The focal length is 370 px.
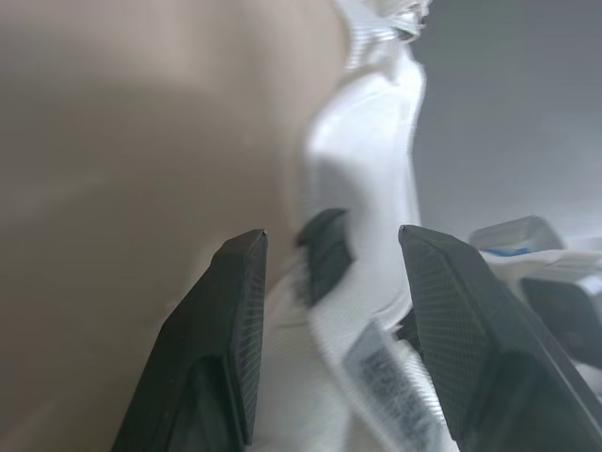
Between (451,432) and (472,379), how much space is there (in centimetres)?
1.8

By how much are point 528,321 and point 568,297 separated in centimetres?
11.5

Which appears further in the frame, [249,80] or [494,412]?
[249,80]

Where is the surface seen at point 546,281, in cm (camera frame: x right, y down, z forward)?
(10.4, 2.5, 15.6)

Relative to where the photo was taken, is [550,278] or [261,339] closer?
[261,339]

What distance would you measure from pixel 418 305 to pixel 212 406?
2.07 inches

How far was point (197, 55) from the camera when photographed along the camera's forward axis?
0.367 feet

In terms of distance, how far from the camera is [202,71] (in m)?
0.113

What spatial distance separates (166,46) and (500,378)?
0.110 meters

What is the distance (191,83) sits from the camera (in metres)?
0.108

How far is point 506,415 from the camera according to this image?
0.061 metres

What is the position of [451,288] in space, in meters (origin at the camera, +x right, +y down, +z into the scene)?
(0.029, 0.013, 0.071)

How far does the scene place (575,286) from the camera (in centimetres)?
14.8

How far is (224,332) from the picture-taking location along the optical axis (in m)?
0.062

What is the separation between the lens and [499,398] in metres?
0.060

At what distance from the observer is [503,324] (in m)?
0.060

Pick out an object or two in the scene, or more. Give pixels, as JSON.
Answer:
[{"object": "strap", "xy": [376, 179]}]

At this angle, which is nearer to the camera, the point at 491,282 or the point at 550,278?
the point at 491,282
